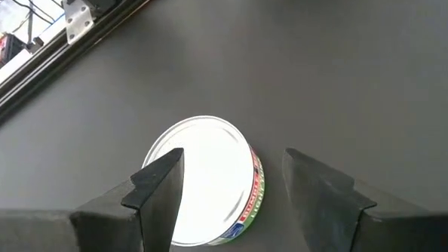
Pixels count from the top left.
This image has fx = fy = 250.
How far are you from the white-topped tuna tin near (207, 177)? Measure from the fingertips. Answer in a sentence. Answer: The gap is 5.0 cm.
